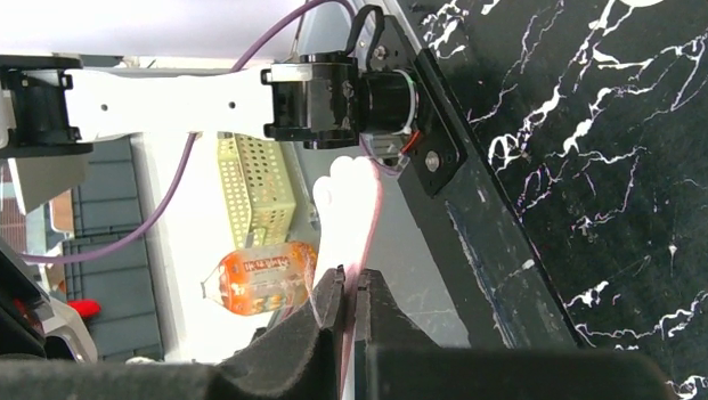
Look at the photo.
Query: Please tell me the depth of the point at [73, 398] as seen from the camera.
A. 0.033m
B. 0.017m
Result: A.
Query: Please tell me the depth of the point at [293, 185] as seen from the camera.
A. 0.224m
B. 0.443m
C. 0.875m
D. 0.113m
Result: C.
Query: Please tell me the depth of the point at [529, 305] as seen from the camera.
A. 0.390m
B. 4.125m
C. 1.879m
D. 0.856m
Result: A.
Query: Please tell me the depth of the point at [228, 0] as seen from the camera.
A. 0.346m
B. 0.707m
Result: B.
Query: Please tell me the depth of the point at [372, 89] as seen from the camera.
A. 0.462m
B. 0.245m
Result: A.
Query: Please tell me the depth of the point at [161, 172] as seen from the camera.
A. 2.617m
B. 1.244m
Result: A.
